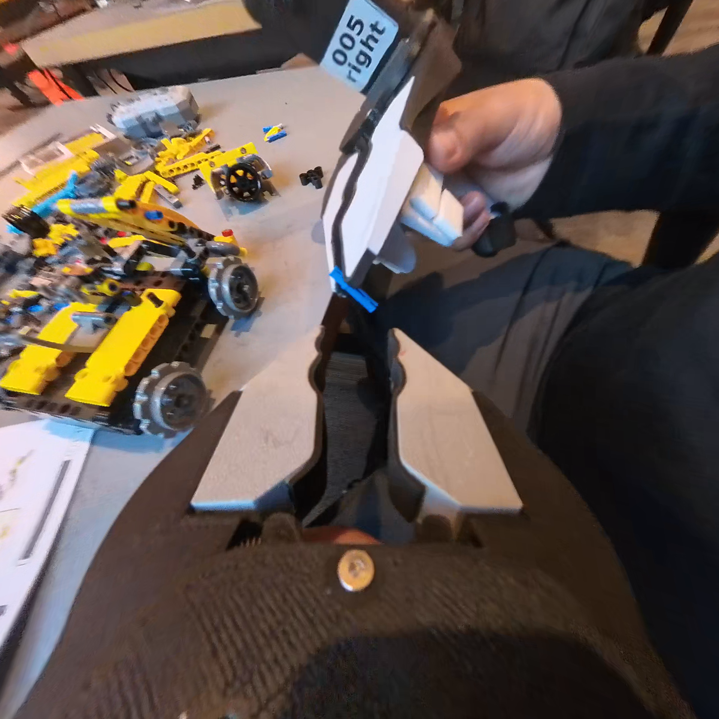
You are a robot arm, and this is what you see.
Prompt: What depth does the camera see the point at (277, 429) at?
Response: The distance between the camera and the point at (277, 429) comes out to 8.0 centimetres.

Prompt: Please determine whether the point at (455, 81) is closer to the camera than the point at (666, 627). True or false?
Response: false

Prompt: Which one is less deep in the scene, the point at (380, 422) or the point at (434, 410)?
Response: Comparing how far the point at (380, 422) and the point at (434, 410) are from the camera, the nearer is the point at (434, 410).

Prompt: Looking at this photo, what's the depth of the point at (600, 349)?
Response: Relative to the camera, the point at (600, 349) sits at a depth of 18.4 centimetres.

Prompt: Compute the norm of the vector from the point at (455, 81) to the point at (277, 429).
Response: The vector from the point at (455, 81) to the point at (277, 429) has a length of 106.0 centimetres.

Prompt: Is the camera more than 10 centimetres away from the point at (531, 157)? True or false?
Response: true

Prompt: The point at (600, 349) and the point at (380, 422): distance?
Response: The point at (600, 349) and the point at (380, 422) sit about 35.6 centimetres from each other.

